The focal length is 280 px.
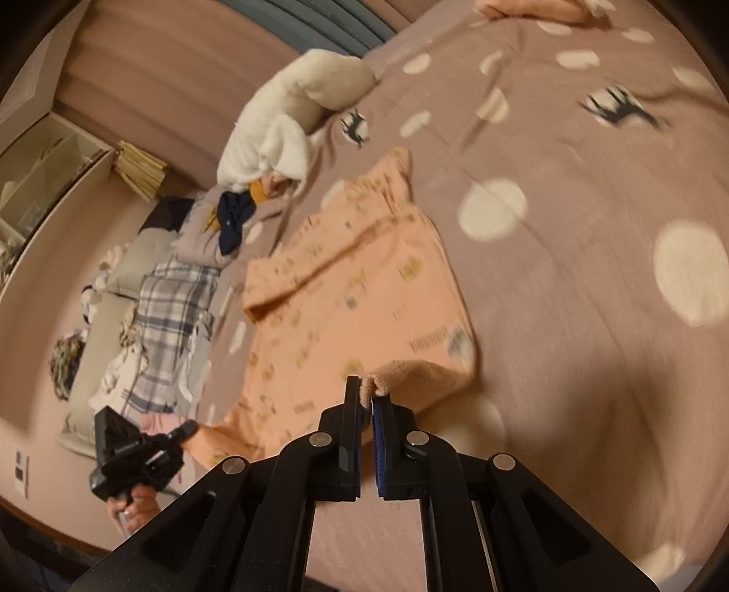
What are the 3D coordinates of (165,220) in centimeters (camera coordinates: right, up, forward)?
(-105.2, 49.0, 115.7)

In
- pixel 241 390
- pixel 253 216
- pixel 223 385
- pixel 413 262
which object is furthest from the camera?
pixel 253 216

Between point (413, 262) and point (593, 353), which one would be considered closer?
point (593, 353)

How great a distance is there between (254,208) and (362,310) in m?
0.606

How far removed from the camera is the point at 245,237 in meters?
0.703

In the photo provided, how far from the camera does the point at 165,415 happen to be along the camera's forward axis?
64.6cm

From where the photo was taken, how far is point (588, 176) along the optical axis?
14.9cm

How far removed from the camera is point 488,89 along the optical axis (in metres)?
0.279

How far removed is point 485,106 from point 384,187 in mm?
177

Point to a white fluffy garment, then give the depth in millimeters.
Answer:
(291,122), 505 millimeters

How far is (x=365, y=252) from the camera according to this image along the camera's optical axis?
12.44 inches

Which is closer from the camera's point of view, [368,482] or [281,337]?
[368,482]

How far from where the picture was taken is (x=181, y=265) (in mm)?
970

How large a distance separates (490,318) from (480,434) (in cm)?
7.7

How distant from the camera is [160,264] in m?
0.975

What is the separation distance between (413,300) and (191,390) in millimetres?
723

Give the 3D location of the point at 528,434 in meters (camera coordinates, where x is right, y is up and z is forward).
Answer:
(0.091, -0.068, 0.126)

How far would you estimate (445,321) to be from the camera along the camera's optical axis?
201mm
